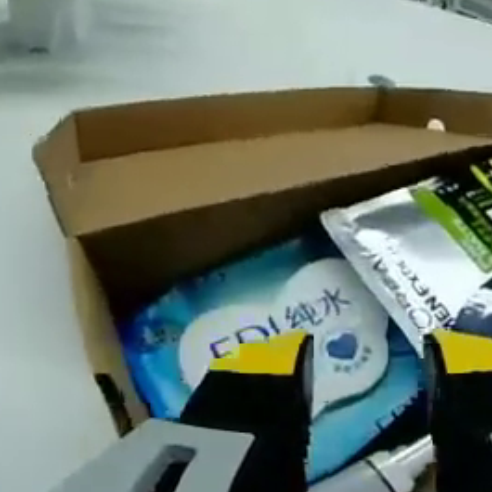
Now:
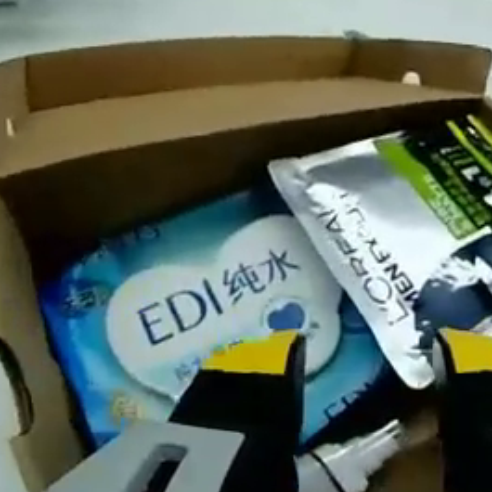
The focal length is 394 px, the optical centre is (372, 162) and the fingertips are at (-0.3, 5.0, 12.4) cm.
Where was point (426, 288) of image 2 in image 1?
[460, 316]
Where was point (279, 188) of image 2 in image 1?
[332, 236]
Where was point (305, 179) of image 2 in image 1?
[352, 226]
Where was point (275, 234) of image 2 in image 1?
[328, 275]
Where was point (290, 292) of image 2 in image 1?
[344, 324]
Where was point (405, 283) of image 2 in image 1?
[443, 312]
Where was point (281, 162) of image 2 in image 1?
[331, 212]
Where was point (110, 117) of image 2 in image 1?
[162, 170]
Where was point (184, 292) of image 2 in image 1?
[252, 327]
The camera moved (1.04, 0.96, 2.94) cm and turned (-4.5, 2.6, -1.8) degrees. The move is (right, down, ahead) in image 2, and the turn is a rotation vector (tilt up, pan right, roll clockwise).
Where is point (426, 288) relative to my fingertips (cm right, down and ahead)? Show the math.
In image 1: (460, 316)
Lens distortion: too large to triangulate
Estimated depth ≈ 15.7 cm
Right of the camera ≈ 2.2 cm
Down from the camera ≈ 5.2 cm
From the fingertips = (right, down, depth) - fingertips = (2.2, 5.2, 15.7) - (-0.3, 5.0, 12.4) = (2.5, 0.2, 3.3) cm
Is that point where the fingertips would close? no
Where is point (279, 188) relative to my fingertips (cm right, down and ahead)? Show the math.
In image 1: (332, 236)
Lens distortion: small
Corrected for the turn = (332, 236) rotated by (4.5, -2.6, 1.8) degrees = (313, 203)
Shift in x = 313 - 279 = 34 px
Pixels from centre = 313 - 372 = -59 px
Depth = (focal length * move right - pixels from centre * move ahead) / shift = (394 * 1.04 - (-59) * 2.94) / 34 = (409.76 - (-173.46)) / 34 = 583.22 / 34 = 17.2 cm
Right of the camera = (x - centre x) * depth / focal length = (279 - 372) * 17.2 / 394 = -4.1 cm
Down from the camera = (y - centre y) * depth / focal length = (188 - 162) * 17.2 / 394 = 1.1 cm
From the fingertips = (right, down, depth) - fingertips = (-4.1, 1.1, 17.2) - (-0.3, 5.0, 12.4) = (-3.8, -3.9, 4.8) cm
Is that point where the fingertips would close? no
